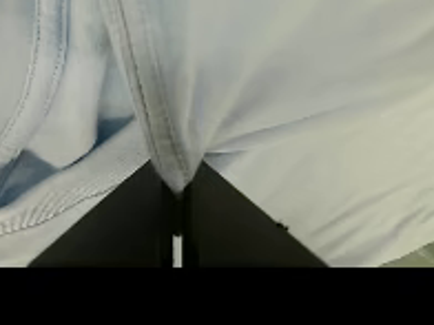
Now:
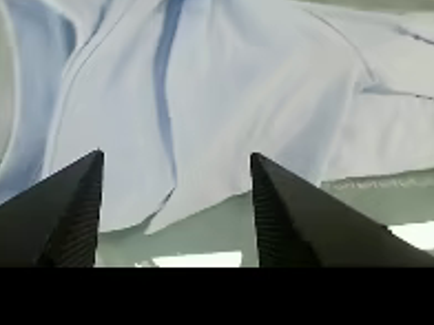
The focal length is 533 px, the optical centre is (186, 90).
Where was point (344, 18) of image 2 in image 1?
out of view
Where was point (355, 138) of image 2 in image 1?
out of view
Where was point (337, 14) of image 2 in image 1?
out of view
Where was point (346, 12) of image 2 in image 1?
out of view
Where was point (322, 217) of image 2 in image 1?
on the gripper
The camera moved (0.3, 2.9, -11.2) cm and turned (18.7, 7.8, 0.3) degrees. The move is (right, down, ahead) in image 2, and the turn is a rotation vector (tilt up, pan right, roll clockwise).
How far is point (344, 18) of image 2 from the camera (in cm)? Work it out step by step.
Match in image 1: out of view, so can't triangulate
Estimated depth ~ 41.0 cm
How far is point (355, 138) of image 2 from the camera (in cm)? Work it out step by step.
Match in image 1: out of view, so can't triangulate
Estimated depth ~ 45.6 cm
